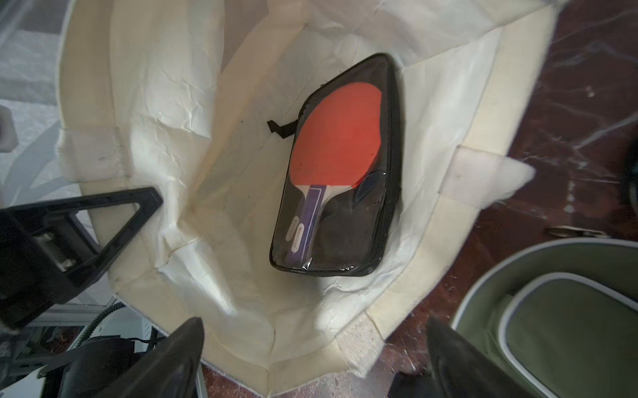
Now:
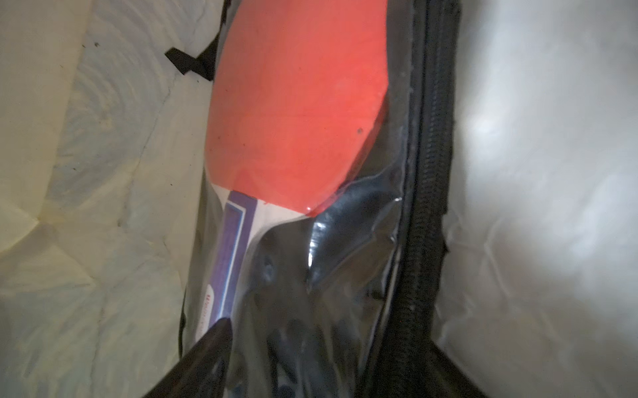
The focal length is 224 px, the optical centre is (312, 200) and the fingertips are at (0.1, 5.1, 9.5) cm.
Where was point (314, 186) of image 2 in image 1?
[355, 175]
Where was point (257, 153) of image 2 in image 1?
[325, 167]
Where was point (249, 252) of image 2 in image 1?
[323, 204]
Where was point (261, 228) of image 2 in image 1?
[329, 195]
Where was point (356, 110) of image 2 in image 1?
[369, 147]
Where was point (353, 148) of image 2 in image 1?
[369, 161]
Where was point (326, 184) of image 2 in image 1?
[360, 174]
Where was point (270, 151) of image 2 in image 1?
[332, 166]
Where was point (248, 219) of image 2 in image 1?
[322, 193]
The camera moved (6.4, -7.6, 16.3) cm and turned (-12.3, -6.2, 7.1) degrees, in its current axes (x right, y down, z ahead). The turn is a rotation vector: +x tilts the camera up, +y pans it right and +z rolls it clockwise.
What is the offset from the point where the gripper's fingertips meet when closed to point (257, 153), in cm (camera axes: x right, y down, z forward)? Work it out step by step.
Same point in image 1: (325, 167)
Lens distortion: small
With the camera's turn undone = (325, 167) rotated by (12.3, 6.2, -7.1) degrees = (343, 112)
Shift in x = 343 − 257 = 86 px
Pixels from centre = 343 − 312 = 31 px
Depth = (focal length × move right − pixels from centre × move ahead) / shift = (224 × 6.4 − 31 × 16.3) / 86 = (1433.6 − 505.3) / 86 = 928.3 / 86 = 10.8 cm
Right of the camera ≈ -2.6 cm
Down from the camera ≈ -2.1 cm
Offset = (right, down, depth) − fingertips = (-2.6, -2.1, 10.8) − (0.1, 5.1, 9.5) = (-2.7, -7.2, 1.3) cm
Between the fingers? no
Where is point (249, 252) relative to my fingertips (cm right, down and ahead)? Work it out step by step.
Same point in image 1: (323, 204)
Lens distortion: small
With the camera's turn undone = (323, 204) rotated by (12.3, 6.2, -7.1) degrees = (345, 152)
Shift in y = 152 − 252 = -100 px
Pixels from centre = 152 − 200 = -48 px
Depth = (focal length × move down − pixels from centre × move ahead) / shift = (224 × (-7.6) − (-48) × 16.3) / (-100) = (-1702.4 − (-782.4)) / (-100) = -920 / (-100) = 9.2 cm
Right of the camera = (x − centre x) × depth / focal length = (249 − 312) × 9.2 / 224 = -2.6 cm
Down from the camera = (y − centre y) × depth / focal length = (252 − 200) × 9.2 / 224 = 2.1 cm
Offset = (right, down, depth) − fingertips = (-2.6, 2.1, 9.2) − (0.1, 5.1, 9.5) = (-2.7, -3.0, -0.3) cm
Between the fingers? no
